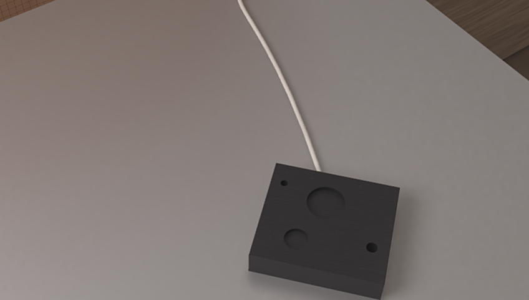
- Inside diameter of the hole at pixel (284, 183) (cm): 0.7
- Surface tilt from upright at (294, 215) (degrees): 90
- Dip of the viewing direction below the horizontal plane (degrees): 50
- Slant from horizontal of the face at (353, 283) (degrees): 90
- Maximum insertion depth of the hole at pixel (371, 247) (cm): 0.9
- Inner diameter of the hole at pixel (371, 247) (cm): 1.0
